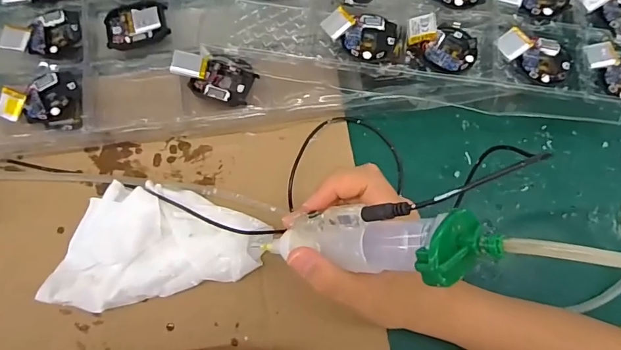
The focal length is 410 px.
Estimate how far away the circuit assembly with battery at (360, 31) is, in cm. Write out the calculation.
Edge pixels: (323, 20), (395, 49)
Physical size: about 6.1 cm
Apparent size = sqrt((395 - 323)^2 + (49 - 20)^2) = 78 px
Depth = focal length * physical size / apparent size = 410 * 6.1 / 78 = 32.1 cm
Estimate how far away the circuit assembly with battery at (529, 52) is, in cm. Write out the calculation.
Edge pixels: (507, 30), (565, 79)
Physical size: about 5.9 cm
Apparent size = sqrt((565 - 507)^2 + (79 - 30)^2) = 76 px
Depth = focal length * physical size / apparent size = 410 * 5.9 / 76 = 31.8 cm
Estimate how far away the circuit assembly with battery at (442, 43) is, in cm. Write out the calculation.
Edge pixels: (407, 30), (476, 59)
Physical size: about 5.9 cm
Apparent size = sqrt((476 - 407)^2 + (59 - 30)^2) = 75 px
Depth = focal length * physical size / apparent size = 410 * 5.9 / 75 = 32.3 cm
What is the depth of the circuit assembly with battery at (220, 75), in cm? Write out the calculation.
Edge pixels: (173, 52), (259, 77)
Physical size: about 7.2 cm
Apparent size = sqrt((259 - 173)^2 + (77 - 52)^2) = 90 px
Depth = focal length * physical size / apparent size = 410 * 7.2 / 90 = 32.8 cm
